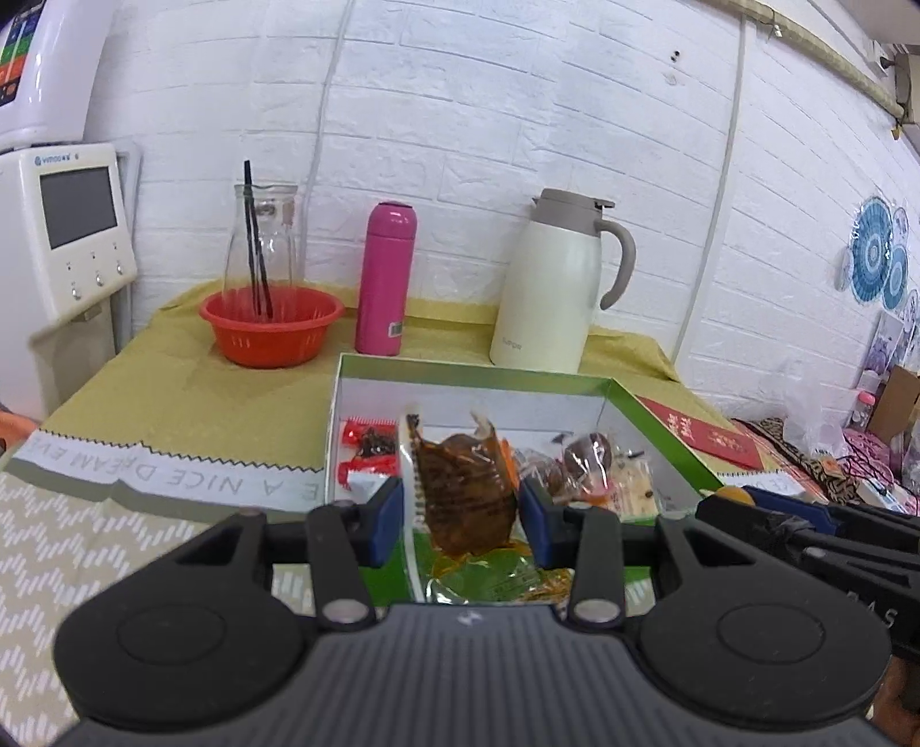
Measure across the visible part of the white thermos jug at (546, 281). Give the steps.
Real span ~ 14.8 cm
Endpoints: (508, 269), (615, 303)
Span in the image = sqrt((615 - 508)**2 + (303 - 269)**2) = 112 px
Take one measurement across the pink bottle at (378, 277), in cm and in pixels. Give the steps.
Real span ~ 6.0 cm
Endpoints: (361, 275), (408, 281)
Span in the image = sqrt((408 - 361)**2 + (281 - 275)**2) = 47 px
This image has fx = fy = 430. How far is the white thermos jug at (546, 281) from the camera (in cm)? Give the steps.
Depth = focal length * real span / span in the image = 430 * 14.8 / 112 = 56.8 cm
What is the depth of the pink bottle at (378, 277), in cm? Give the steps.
Depth = focal length * real span / span in the image = 430 * 6.0 / 47 = 54.9 cm
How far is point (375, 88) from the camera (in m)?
0.471
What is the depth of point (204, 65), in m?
0.389
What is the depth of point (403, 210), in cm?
48.6
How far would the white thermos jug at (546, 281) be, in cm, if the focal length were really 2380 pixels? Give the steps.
Depth = focal length * real span / span in the image = 2380 * 14.8 / 112 = 314.5 cm
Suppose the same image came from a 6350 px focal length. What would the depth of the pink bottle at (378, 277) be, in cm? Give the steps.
Depth = focal length * real span / span in the image = 6350 * 6.0 / 47 = 810.6 cm
